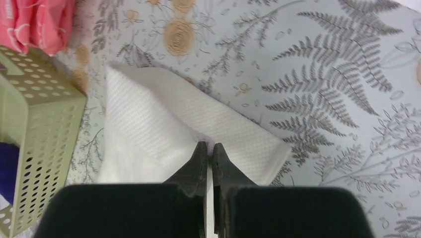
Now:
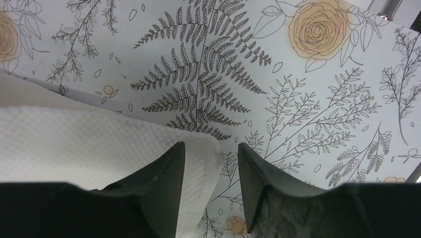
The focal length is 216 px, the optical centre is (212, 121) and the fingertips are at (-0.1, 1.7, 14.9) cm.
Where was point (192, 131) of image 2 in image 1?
[300, 132]
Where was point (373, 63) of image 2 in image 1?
out of view
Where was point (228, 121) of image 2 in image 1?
[334, 130]
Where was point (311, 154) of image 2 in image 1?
[410, 179]
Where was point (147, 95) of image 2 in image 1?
[272, 97]
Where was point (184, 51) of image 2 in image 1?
[313, 68]
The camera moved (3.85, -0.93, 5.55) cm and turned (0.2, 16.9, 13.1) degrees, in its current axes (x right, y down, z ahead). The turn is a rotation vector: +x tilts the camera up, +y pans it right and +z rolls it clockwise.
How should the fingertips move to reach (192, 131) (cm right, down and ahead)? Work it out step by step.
Same point in image 1: (300, 132)
Lens distortion: small
Corrected for the turn = (300, 132) rotated by (-0.2, -16.9, -13.1) degrees = (233, 120)
Parallax in x = 233 - 192 = 41 px
Pixels from centre = 233 - 212 = 21 px
Depth = (focal length * move right - pixels from centre * move ahead) / parallax = (216 * 3.85 - 21 * 5.55) / 41 = (831.6 - 116.55) / 41 = 715.05 / 41 = 17.4 cm
Right of the camera = (x - centre x) * depth / focal length = (192 - 212) * 17.4 / 216 = -1.6 cm
Down from the camera = (y - centre y) * depth / focal length = (131 - 121) * 17.4 / 216 = 0.8 cm
From the fingertips = (right, down, depth) - fingertips = (-1.6, 0.8, 17.4) - (-0.1, 1.7, 14.9) = (-1.5, -0.9, 2.5) cm
Is that point where the fingertips would close? no
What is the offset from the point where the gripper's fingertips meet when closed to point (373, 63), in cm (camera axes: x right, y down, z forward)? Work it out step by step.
Same point in image 1: out of view, so can't triangulate
Depth ~ 14.9 cm
Right of the camera = (x - centre x) * depth / focal length = (373 - 212) * 14.9 / 216 = 11.1 cm
Down from the camera = (y - centre y) * depth / focal length = (63 - 121) * 14.9 / 216 = -4.0 cm
From the fingertips = (right, down, depth) - fingertips = (11.1, -4.0, 14.9) - (-0.1, 1.7, 14.9) = (11.2, -5.7, 0.0) cm
Is that point where the fingertips would close? no
